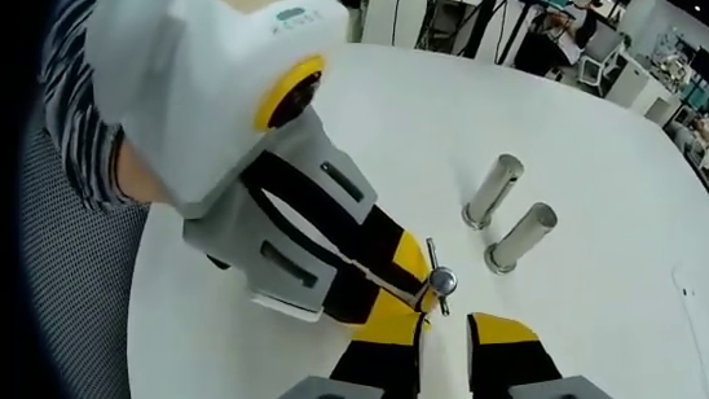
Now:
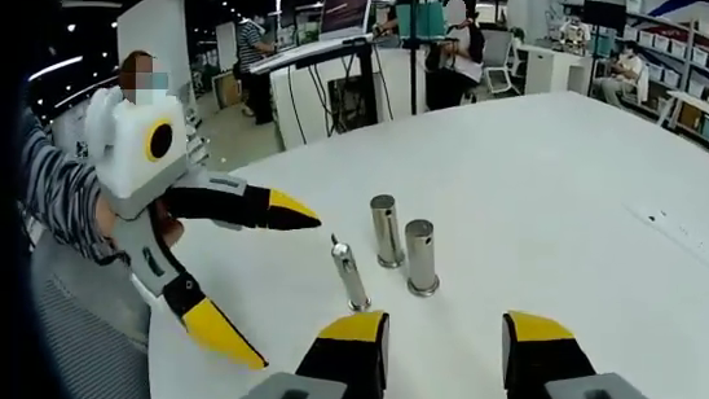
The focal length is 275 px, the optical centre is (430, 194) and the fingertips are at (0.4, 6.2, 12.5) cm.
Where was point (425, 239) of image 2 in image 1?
[545, 229]
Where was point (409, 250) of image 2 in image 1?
[517, 228]
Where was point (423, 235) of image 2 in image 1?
[546, 224]
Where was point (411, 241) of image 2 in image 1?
[530, 223]
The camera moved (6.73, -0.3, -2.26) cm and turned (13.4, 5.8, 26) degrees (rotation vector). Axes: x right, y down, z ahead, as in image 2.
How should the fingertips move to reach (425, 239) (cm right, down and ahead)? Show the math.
In image 1: (545, 229)
Lens distortion: small
With the camera's turn undone = (545, 229) rotated by (-13.4, -5.8, -26) degrees = (536, 243)
Disparity in x = 536 - 425 = 111 px
Pixels from centre = 536 - 430 = 106 px
Depth = (focal length * move right - pixels from centre * move ahead) / disparity = (275 * 6.73 - 106 * (-2.26)) / 111 = (1850.75 - (-239.56)) / 111 = 2090.31 / 111 = 18.8 cm
Right of the camera = (x - centre x) * depth / focal length = (425 - 430) * 18.8 / 275 = -0.3 cm
Down from the camera = (y - centre y) * depth / focal length = (239 - 194) * 18.8 / 275 = 3.1 cm
Offset = (right, down, depth) - fingertips = (-0.3, 3.1, 18.8) - (0.4, 6.2, 12.5) = (-0.7, -3.1, 6.3) cm
If I closed now, would that point be between the fingertips? no
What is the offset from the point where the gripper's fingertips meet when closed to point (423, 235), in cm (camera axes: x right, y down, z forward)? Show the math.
In image 1: (546, 224)
Lens distortion: small
With the camera's turn undone = (546, 224) rotated by (-13.4, -5.8, -26) degrees = (534, 238)
Disparity in x = 534 - 423 = 111 px
Pixels from centre = 534 - 430 = 104 px
Depth = (focal length * move right - pixels from centre * move ahead) / disparity = (275 * 6.73 - 104 * (-2.26)) / 111 = (1850.75 - (-235.04)) / 111 = 2085.79 / 111 = 18.8 cm
Right of the camera = (x - centre x) * depth / focal length = (423 - 430) * 18.8 / 275 = -0.5 cm
Down from the camera = (y - centre y) * depth / focal length = (235 - 194) * 18.8 / 275 = 2.8 cm
Offset = (right, down, depth) - fingertips = (-0.5, 2.8, 18.8) - (0.4, 6.2, 12.5) = (-0.9, -3.4, 6.3) cm
If I closed now, would that point be between the fingertips? no
